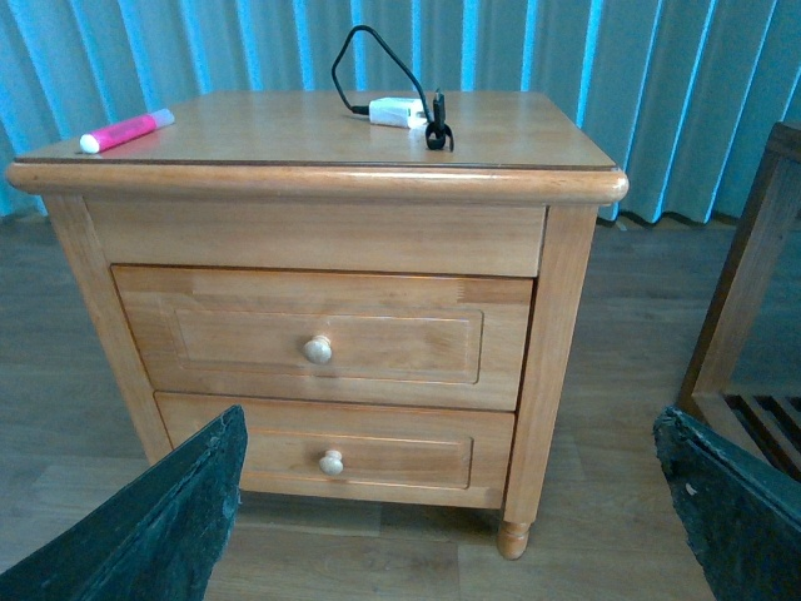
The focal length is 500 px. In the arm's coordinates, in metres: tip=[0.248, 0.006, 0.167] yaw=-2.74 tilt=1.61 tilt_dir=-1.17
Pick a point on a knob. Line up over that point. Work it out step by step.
Knob: at (319, 349)
Where the gripper would land: below the image
Offset right in the image ≈ -0.088 m
Offset up in the image ≈ 0.296 m
Image right, in the arm's axes = (cos(yaw), sin(yaw)) = (cos(-2.74), sin(-2.74)) = (-0.920, -0.391)
Image up, in the arm's axes = (-sin(yaw), cos(yaw)) = (0.391, -0.920)
Move = offset right × image right + offset up × image up = -0.088 × (-0.920, -0.391) + 0.296 × (0.391, -0.920) = (0.197, -0.238) m
Goal = tip + move = (0.248, 0.006) + (0.197, -0.238) = (0.445, -0.232) m
Distance to move = √(0.197² + (-0.238)²) = 0.309 m
Lined up already (within 0.02 m)? 0.309 ≥ 0.02, so no
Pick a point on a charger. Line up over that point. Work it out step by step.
Charger: at (397, 112)
Where the gripper would land: below the image
Offset right in the image ≈ -0.014 m
Offset up in the image ≈ 0.434 m
Image right, in the arm's axes = (cos(yaw), sin(yaw)) = (cos(-2.74), sin(-2.74)) = (-0.920, -0.391)
Image up, in the arm's axes = (-sin(yaw), cos(yaw)) = (0.391, -0.920)
Move = offset right × image right + offset up × image up = -0.014 × (-0.920, -0.391) + 0.434 × (0.391, -0.920) = (0.183, -0.394) m
Goal = tip + move = (0.248, 0.006) + (0.183, -0.394) = (0.431, -0.388) m
Distance to move = √(0.183² + (-0.394)²) = 0.434 m
Lined up already (within 0.02 m)? 0.434 ≥ 0.02, so no
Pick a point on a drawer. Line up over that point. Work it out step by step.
Drawer: at (413, 344)
Where the gripper would land: below the image
Offset right in the image ≈ -0.004 m
Offset up in the image ≈ 0.307 m
Image right, in the arm's axes = (cos(yaw), sin(yaw)) = (cos(-2.74), sin(-2.74)) = (-0.920, -0.391)
Image up, in the arm's axes = (-sin(yaw), cos(yaw)) = (0.391, -0.920)
Move = offset right × image right + offset up × image up = -0.004 × (-0.920, -0.391) + 0.307 × (0.391, -0.920) = (0.124, -0.281) m
Goal = tip + move = (0.248, 0.006) + (0.124, -0.281) = (0.372, -0.275) m
Distance to move = √(0.124² + (-0.281)²) = 0.307 m
Lined up already (within 0.02 m)? 0.307 ≥ 0.02, so no
